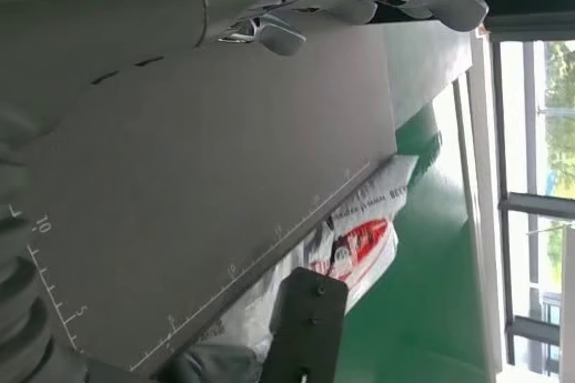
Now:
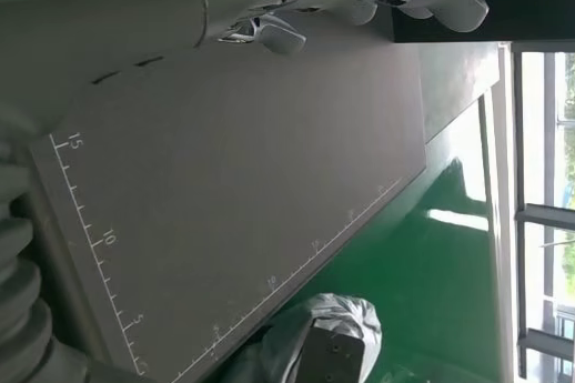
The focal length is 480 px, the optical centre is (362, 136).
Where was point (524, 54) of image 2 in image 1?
[502, 44]
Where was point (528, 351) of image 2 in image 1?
[516, 338]
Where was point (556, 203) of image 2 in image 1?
[540, 191]
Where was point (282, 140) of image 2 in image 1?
[238, 124]
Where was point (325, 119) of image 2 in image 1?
[285, 103]
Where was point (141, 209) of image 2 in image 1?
[80, 194]
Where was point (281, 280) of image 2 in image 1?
[242, 268]
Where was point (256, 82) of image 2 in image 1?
[207, 64]
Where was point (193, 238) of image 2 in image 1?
[141, 224]
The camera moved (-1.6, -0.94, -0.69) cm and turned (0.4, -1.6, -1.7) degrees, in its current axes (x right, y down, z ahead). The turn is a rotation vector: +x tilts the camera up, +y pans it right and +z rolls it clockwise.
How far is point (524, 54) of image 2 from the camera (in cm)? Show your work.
In image 1: (502, 44)
Lens distortion: small
Without the rotation = (502, 44) rotated by (-0.4, 1.6, 1.7) degrees = (519, 51)
Disparity in x = 519 − 524 = -5 px, too small to triangulate
Estimated depth ≈ 152.8 cm
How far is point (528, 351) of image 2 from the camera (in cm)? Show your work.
In image 1: (516, 338)
Lens distortion: small
Without the rotation = (516, 338) rotated by (-0.4, 1.6, 1.7) degrees = (525, 349)
Disparity in x = 525 − 528 = -3 px, too small to triangulate
Estimated depth ≈ 184.6 cm
